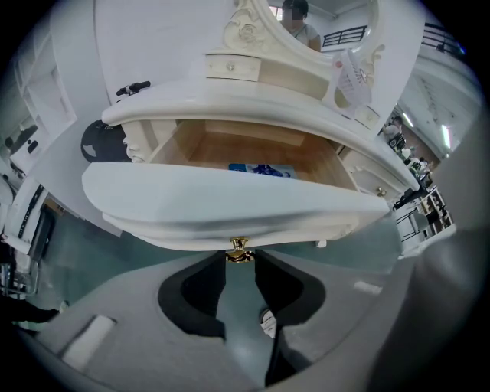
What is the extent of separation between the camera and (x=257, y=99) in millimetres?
122

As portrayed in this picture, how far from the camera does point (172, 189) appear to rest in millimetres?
94

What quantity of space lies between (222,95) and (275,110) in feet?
0.23

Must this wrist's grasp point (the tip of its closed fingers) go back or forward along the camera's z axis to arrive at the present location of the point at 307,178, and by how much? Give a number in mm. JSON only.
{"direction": "forward", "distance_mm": 138}

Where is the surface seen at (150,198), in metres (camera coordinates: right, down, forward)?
(-0.088, 0.004, 0.092)

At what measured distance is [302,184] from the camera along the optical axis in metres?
0.10

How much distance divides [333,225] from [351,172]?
199mm

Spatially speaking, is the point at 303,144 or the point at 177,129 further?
the point at 303,144

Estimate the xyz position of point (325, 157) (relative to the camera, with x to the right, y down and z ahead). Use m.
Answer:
(0.178, -0.082, 0.218)

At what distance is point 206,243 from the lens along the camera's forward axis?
0.369ft

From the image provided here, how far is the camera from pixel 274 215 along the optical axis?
9.6 centimetres

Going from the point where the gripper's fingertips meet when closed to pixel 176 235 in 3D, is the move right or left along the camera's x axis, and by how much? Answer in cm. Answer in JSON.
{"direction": "left", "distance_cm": 7.6}

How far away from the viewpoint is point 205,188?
0.311ft

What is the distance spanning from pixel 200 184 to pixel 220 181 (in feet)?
0.06

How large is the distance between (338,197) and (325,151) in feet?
0.55

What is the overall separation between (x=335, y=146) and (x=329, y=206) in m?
0.18

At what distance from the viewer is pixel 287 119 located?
132 millimetres

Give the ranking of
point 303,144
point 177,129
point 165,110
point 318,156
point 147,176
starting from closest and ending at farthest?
1. point 147,176
2. point 165,110
3. point 177,129
4. point 318,156
5. point 303,144

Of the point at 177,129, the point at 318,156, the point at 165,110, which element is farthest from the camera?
the point at 318,156

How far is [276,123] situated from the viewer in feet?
0.46

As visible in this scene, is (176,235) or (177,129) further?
(177,129)

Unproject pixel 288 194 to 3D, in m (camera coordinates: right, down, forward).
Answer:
(0.039, 0.000, 0.099)

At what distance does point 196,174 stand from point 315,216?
0.12 meters

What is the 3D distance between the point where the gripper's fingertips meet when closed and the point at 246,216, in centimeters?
3.8

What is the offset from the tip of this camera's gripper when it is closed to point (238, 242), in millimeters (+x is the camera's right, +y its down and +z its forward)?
(-13, -5, 2)

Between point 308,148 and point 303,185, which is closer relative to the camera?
point 303,185

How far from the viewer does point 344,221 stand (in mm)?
114
